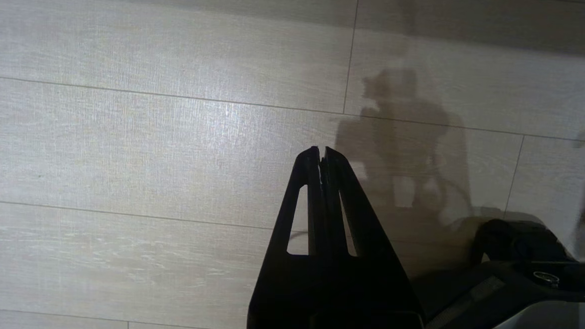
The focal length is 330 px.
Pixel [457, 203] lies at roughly 52.4 cm from the camera.
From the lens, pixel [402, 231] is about 53.2 cm away.
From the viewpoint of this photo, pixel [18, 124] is 49.8 cm away.
